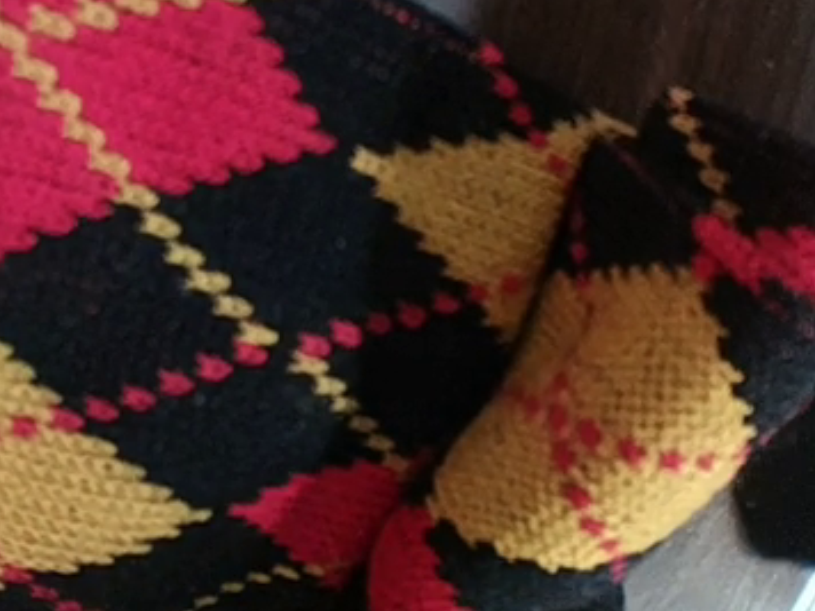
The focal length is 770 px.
measured fingertip distance to the argyle sock at pixel <136, 282>:
6.3 centimeters.
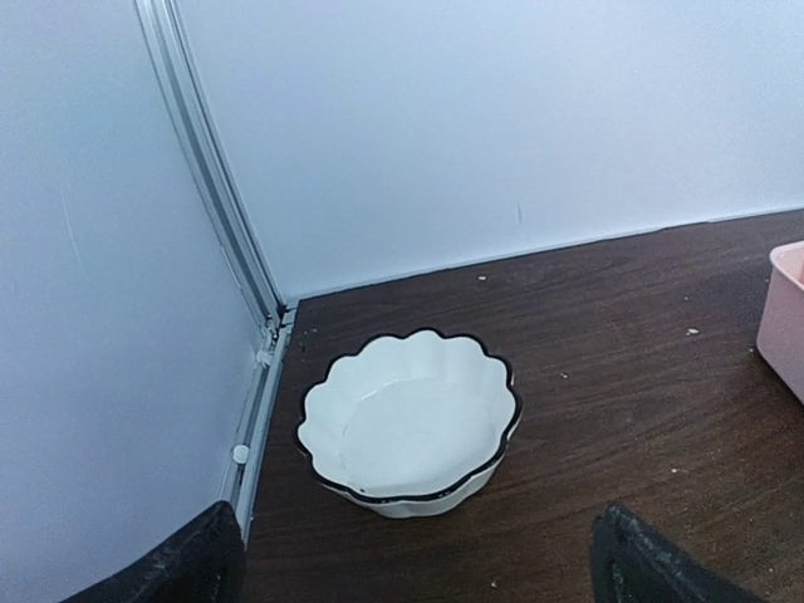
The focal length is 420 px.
measured fingertip distance to the white scalloped bowl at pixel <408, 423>:
19.1 centimeters.
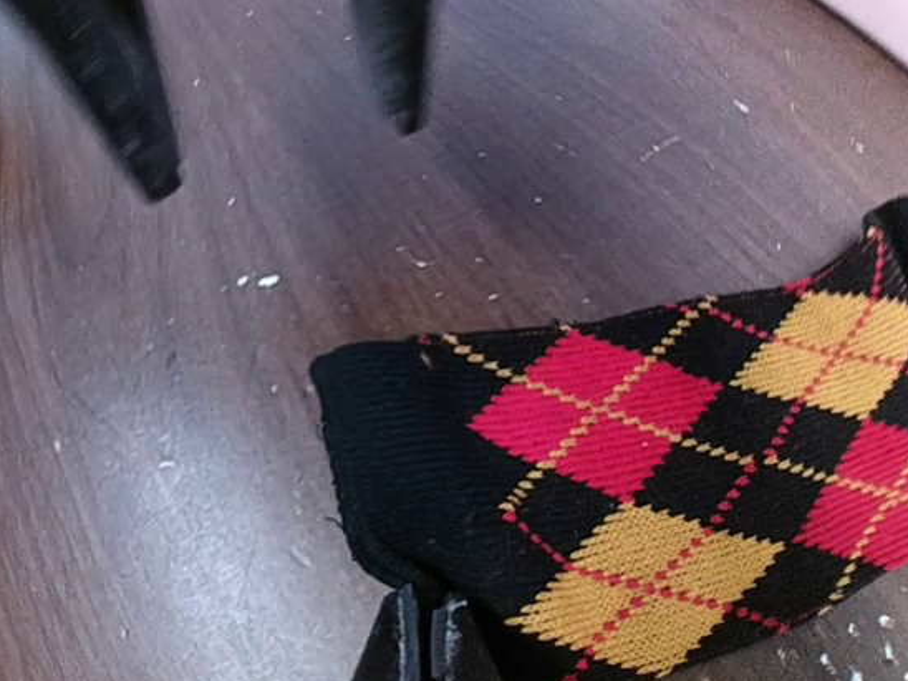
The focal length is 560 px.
measured fingertip distance to the argyle sock at pixel <647, 491>:
4.9 centimeters.
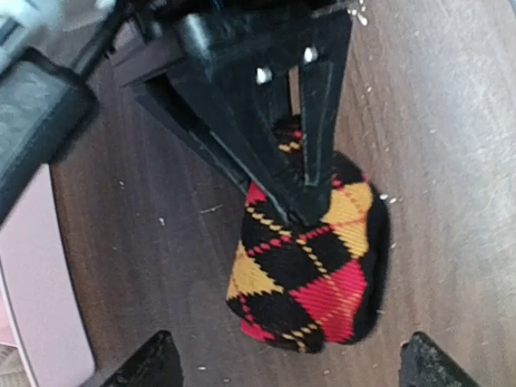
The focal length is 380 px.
measured fingertip distance to the pink tray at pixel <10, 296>:
24.9 centimeters.
